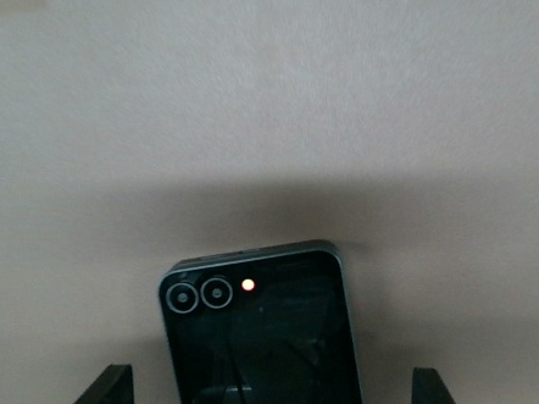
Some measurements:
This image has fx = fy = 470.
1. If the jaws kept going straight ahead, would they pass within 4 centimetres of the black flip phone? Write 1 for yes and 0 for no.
1
